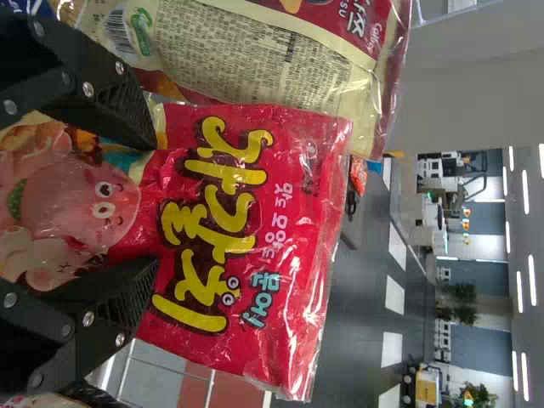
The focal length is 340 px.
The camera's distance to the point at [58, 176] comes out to 16.1 centimetres.
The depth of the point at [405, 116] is 191.0 centimetres.
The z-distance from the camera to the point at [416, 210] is 614.4 centimetres.
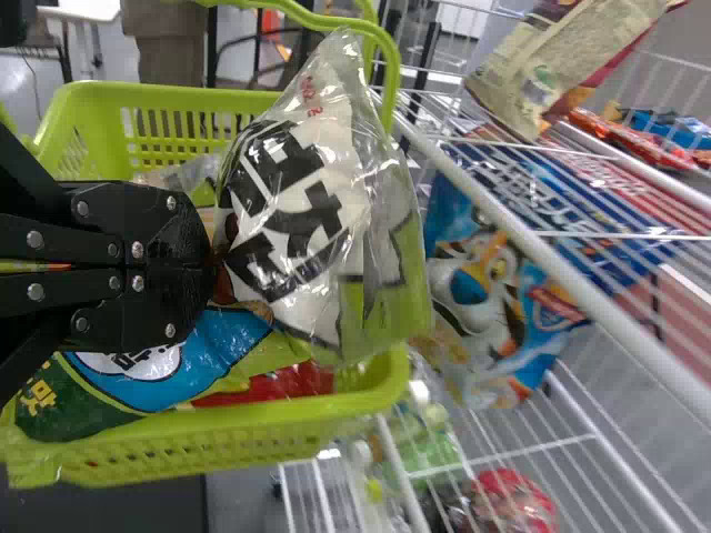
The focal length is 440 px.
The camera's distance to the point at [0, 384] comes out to 9.7 centimetres.
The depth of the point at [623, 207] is 42.7 centimetres.
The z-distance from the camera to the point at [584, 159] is 47.9 centimetres.
